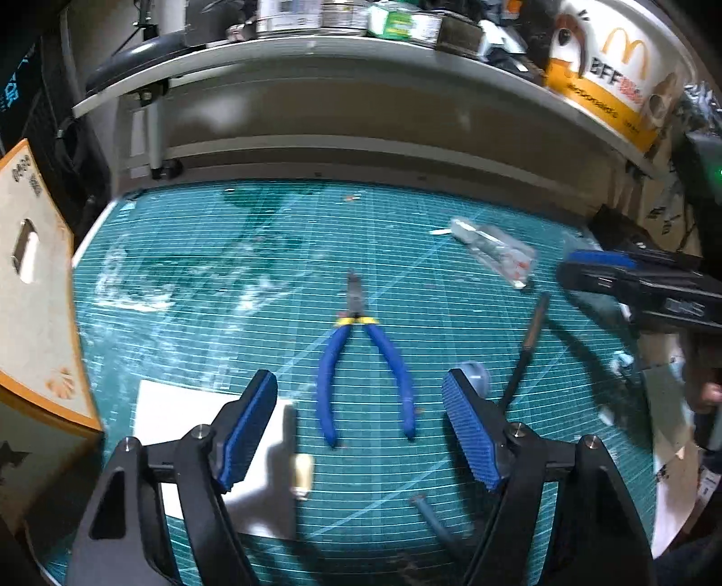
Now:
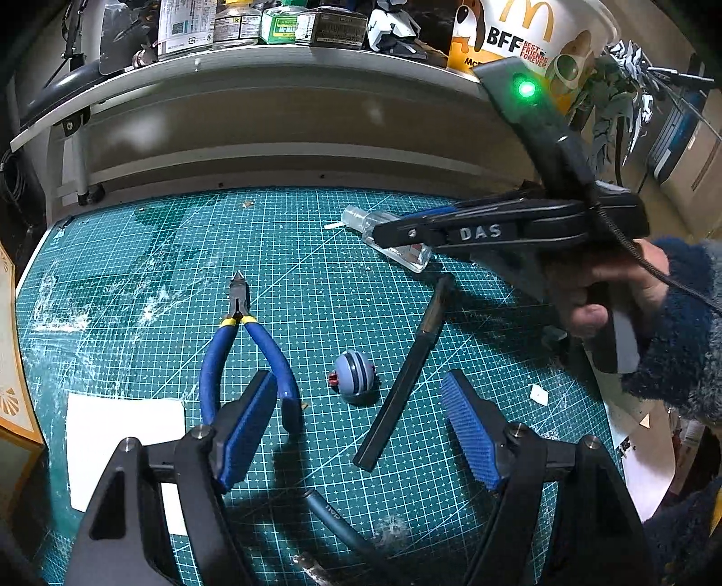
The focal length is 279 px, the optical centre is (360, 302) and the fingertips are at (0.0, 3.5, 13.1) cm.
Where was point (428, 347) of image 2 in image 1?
[526, 362]
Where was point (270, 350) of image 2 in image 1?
[391, 354]
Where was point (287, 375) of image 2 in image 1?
[407, 381]
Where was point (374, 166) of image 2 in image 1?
[473, 175]
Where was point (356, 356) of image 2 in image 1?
[480, 366]
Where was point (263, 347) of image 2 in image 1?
[384, 350]
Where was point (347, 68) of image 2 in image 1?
[467, 77]
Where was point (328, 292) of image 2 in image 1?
[438, 299]
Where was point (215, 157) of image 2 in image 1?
[312, 146]
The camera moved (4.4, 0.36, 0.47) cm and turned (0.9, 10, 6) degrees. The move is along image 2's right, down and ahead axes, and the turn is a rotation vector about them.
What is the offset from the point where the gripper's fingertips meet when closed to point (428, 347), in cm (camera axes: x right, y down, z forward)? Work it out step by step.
Match in image 1: (526, 362)
Lens distortion: too large to triangulate
Depth ≈ 17.2 cm
Right of the camera ≈ 4.3 cm
Down from the camera ≈ 2.9 cm
Offset = (right, down, depth) - fingertips = (4.3, 2.9, 17.2) - (0.0, 3.5, 13.1) = (4.3, -0.6, 4.1) cm
Would the fingertips close on that exact spot? no
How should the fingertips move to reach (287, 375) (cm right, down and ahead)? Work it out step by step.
Match in image 1: (407, 381)
Lens distortion: too large to triangulate
Depth ≈ 14.1 cm
Right of the camera ≈ -3.9 cm
Down from the camera ≈ 3.9 cm
Offset = (right, down, depth) - fingertips = (-3.9, 3.9, 14.1) - (0.0, 3.5, 13.1) = (-3.9, 0.4, 1.0) cm
Would the fingertips close on that exact spot? maybe
